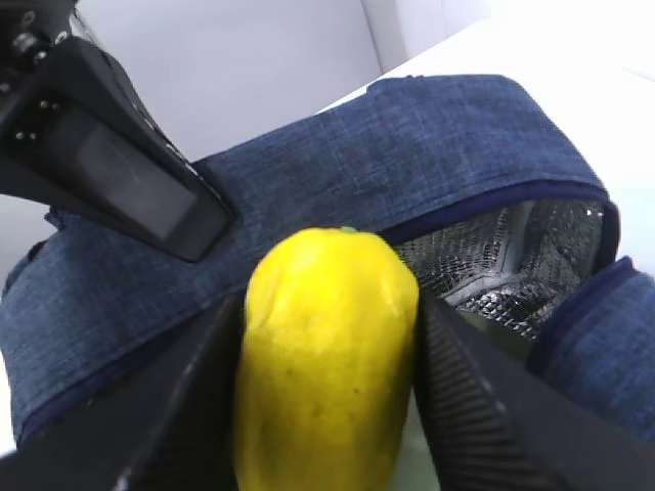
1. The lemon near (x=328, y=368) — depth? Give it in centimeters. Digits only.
9.6
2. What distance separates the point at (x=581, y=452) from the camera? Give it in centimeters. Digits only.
6.2
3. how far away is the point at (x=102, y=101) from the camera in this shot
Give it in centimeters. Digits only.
15.3
